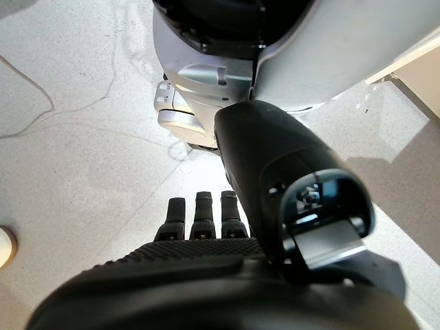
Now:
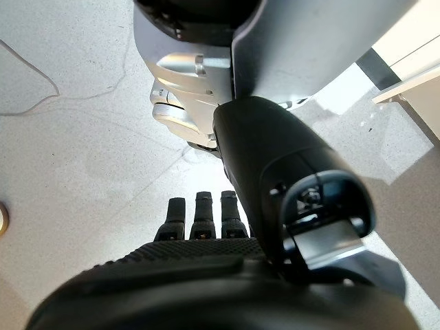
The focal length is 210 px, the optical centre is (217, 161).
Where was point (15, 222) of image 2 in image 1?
[24, 244]
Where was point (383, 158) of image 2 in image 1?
[382, 137]
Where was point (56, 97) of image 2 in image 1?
[50, 114]
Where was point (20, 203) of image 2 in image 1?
[27, 224]
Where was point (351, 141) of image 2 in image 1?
[349, 125]
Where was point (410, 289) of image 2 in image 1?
[422, 262]
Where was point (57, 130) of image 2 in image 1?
[55, 147]
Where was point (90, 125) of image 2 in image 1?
[88, 138]
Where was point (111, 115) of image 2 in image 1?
[108, 125]
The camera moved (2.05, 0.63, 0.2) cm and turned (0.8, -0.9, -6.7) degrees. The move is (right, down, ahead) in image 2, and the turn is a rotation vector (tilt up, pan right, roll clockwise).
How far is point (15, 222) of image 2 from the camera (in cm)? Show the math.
Match in image 1: (24, 244)
Lens distortion: small
Without the rotation = (24, 244) rotated by (-0.8, 0.9, 6.7) degrees = (21, 223)
Shift in x = 21 − 15 = 6 px, too small to triangulate
Depth by eye ≈ 74.1 cm
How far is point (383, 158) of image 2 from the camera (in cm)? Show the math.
Match in image 1: (382, 137)
Lens distortion: small
Without the rotation = (382, 137) rotated by (-0.8, 0.9, 6.7) degrees = (389, 159)
Shift in x = 389 − 383 = 6 px, too small to triangulate
Depth by eye ≈ 75.6 cm
